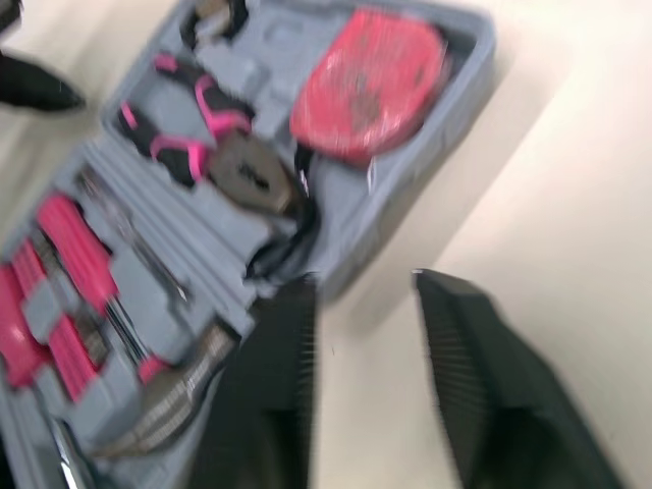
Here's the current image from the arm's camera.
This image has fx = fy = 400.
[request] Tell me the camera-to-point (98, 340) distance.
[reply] Around 18.0 cm
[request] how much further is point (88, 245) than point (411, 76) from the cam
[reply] Around 6.9 cm
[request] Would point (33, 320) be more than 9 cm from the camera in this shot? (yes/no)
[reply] Yes
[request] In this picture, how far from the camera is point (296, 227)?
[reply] Around 15.1 cm
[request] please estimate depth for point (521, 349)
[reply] Around 6.8 cm
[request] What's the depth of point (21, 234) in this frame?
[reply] Around 24.1 cm
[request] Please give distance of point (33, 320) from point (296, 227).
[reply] Around 15.6 cm
